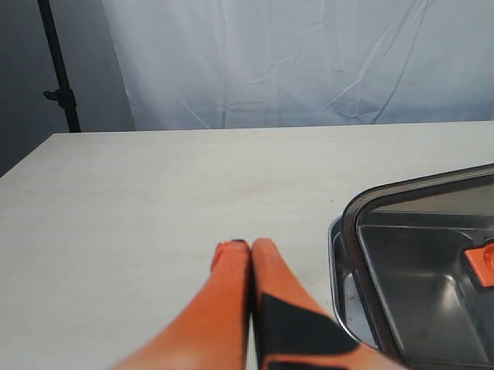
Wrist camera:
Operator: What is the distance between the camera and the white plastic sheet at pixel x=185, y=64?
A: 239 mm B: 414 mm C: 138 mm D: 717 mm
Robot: D
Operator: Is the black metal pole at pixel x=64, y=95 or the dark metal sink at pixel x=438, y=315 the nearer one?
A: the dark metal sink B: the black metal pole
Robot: A
